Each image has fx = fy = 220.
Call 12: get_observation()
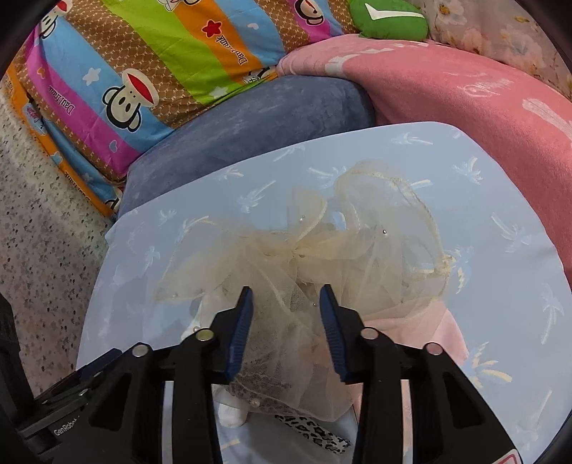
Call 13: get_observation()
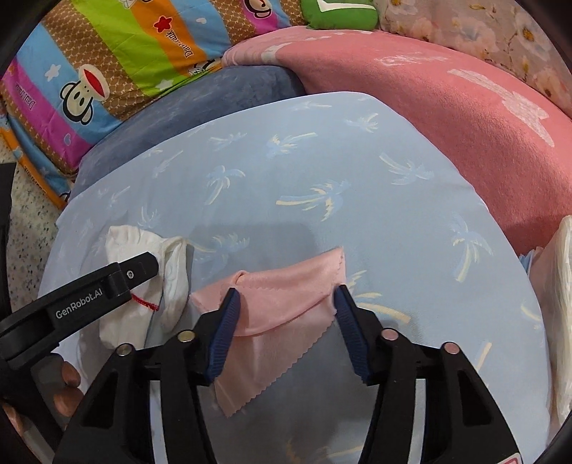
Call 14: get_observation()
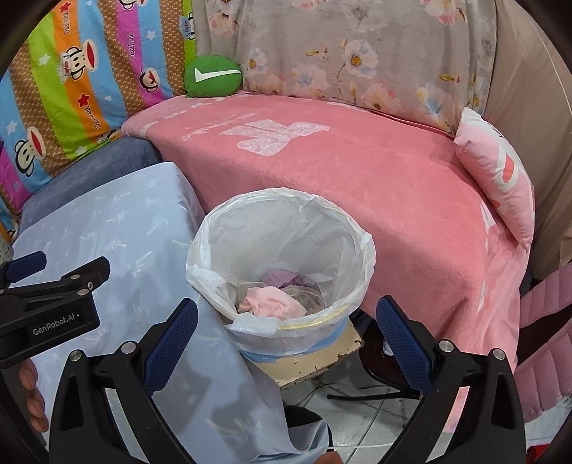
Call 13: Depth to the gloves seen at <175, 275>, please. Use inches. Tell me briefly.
Around 5.7 inches.
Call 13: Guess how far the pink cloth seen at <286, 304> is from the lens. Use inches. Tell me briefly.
Maybe 4.8 inches.
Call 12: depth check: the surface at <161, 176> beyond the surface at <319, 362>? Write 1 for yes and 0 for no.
1
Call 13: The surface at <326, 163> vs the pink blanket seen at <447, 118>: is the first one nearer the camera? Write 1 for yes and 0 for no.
1
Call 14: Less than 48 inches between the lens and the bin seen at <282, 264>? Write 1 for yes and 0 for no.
1
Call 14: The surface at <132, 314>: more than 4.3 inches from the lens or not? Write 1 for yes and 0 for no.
1
